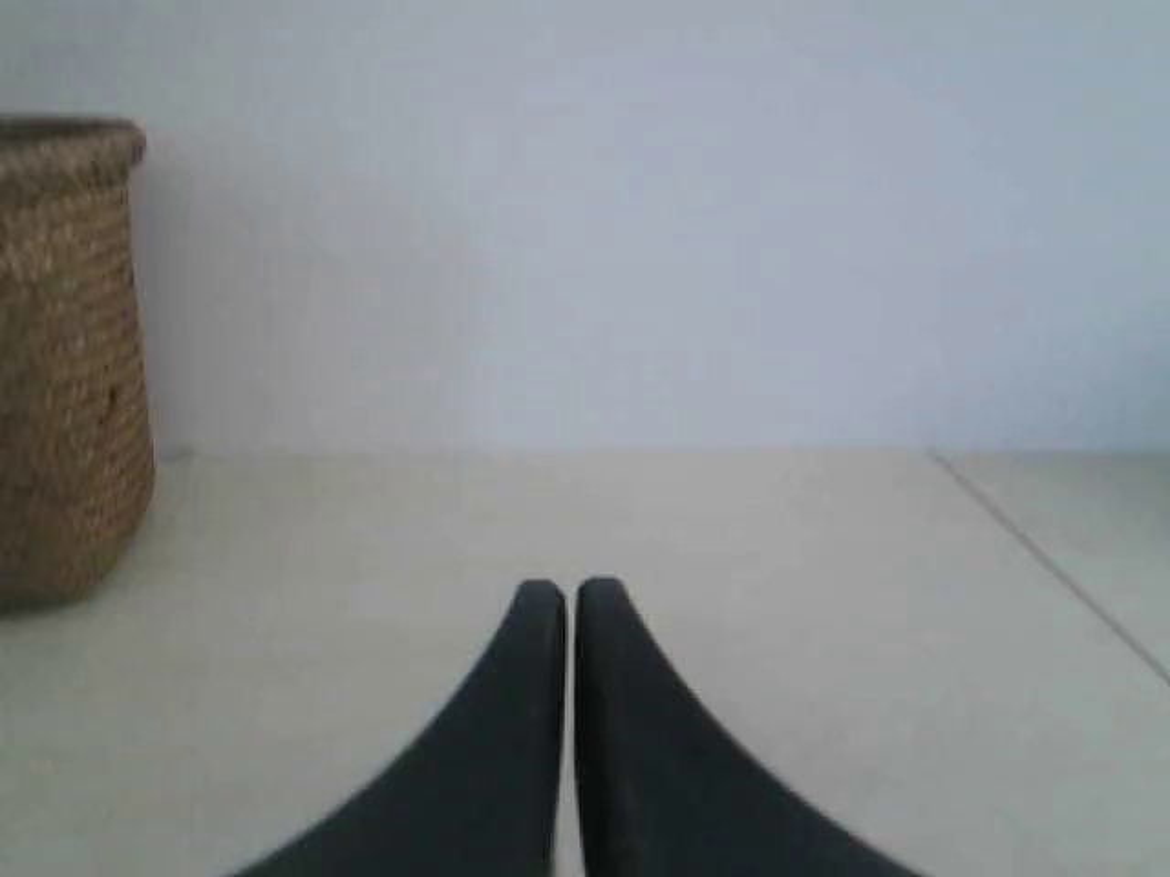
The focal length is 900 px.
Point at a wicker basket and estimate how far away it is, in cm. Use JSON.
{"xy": [70, 359], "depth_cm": 47.4}
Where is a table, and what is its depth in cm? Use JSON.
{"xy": [1057, 554], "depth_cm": 59.1}
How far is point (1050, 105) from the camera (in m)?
0.622
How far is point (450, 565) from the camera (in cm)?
56.1
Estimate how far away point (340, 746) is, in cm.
41.5
